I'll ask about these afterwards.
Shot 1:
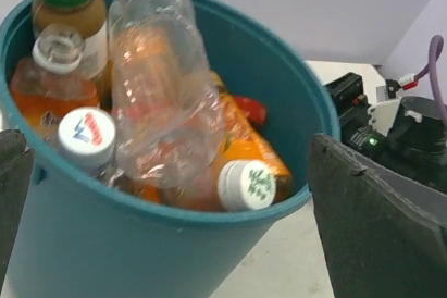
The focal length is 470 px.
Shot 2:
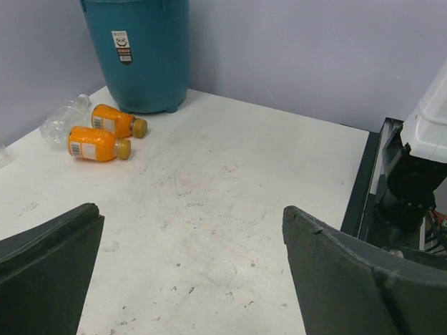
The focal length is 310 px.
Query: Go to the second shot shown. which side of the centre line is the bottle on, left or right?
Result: left
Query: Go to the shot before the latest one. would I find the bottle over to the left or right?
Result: left
